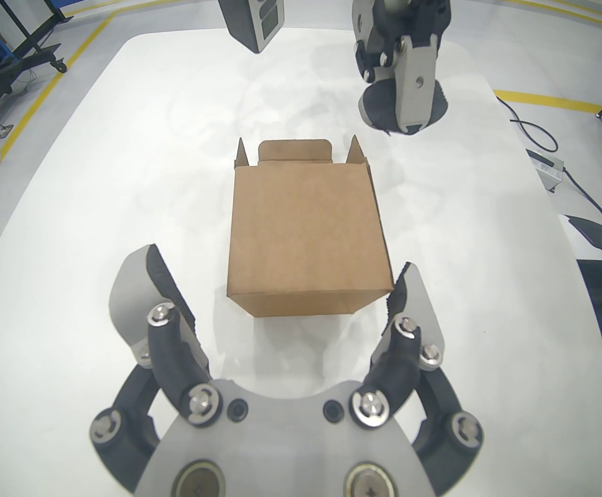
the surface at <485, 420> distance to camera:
0.148 m
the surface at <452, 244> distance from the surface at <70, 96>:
2.261 m
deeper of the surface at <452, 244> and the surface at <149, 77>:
the surface at <149, 77>
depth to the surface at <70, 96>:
1.375 m
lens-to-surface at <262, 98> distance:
0.287 m
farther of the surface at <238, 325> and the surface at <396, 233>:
the surface at <396, 233>
